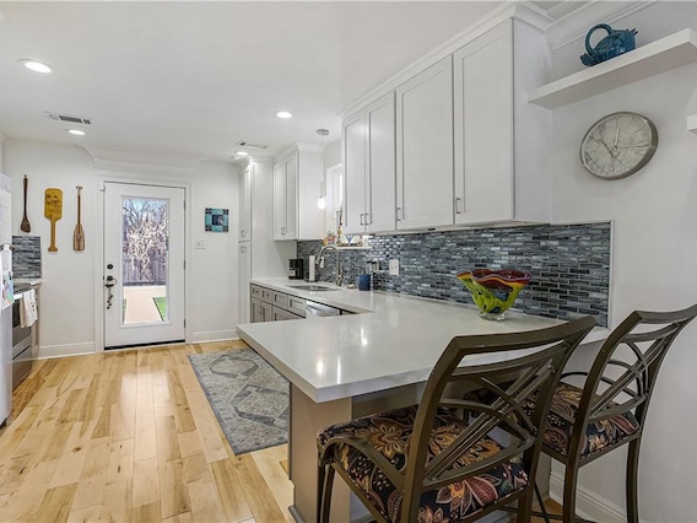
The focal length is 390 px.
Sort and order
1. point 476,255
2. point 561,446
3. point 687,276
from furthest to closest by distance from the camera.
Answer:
point 476,255
point 687,276
point 561,446

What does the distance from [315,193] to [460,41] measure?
246 cm

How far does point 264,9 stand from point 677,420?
2.53 metres

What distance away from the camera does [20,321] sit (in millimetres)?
3345

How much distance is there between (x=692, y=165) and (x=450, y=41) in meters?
1.28

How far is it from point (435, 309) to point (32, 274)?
14.5ft

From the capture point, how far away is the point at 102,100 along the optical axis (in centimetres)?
300

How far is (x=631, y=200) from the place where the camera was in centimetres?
164

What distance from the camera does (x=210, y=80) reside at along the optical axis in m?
2.63

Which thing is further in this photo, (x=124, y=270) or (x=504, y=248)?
(x=124, y=270)

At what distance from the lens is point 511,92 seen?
181 centimetres

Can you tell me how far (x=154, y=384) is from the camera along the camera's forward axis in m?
3.50

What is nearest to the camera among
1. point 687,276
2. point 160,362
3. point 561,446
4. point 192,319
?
point 561,446

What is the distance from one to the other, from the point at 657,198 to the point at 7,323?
3.76 meters

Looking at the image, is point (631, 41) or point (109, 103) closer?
point (631, 41)

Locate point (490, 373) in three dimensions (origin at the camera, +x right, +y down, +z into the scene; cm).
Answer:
(30, 24, 81)

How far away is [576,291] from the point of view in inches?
72.3

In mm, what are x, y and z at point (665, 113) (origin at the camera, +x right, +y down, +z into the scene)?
(1281, -597, 1533)

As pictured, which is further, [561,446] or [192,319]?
[192,319]

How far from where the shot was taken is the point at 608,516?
67.5 inches

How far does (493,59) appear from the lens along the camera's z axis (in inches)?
73.9

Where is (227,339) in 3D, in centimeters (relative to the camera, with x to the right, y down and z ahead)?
(-163, 105, 526)

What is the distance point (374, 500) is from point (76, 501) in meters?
1.75
